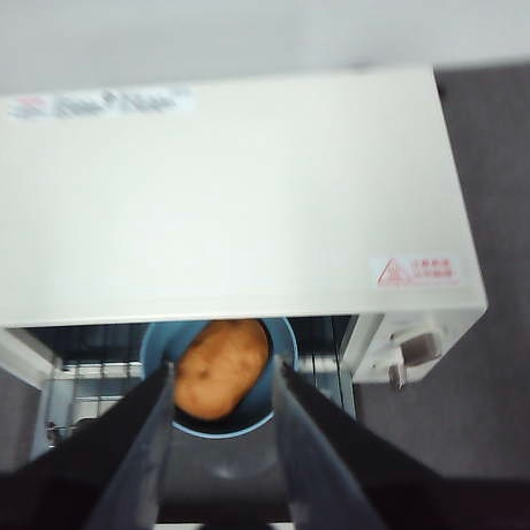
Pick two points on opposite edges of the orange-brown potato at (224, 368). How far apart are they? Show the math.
True size ≈ 5.6 cm
Edge pixels: (191, 342), (249, 388)
Size in the image = √((249 − 191)² + (388 − 342)²) = 74 px
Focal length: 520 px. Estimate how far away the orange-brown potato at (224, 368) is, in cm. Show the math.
Depth = focal length × true size / size in the image = 520 × 5.6 / 74 = 39.4 cm
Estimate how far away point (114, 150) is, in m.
0.40
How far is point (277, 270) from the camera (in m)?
0.34
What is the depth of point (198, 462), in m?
0.49
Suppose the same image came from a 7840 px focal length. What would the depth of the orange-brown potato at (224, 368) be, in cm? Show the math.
Depth = focal length × true size / size in the image = 7840 × 5.6 / 74 = 593.3 cm
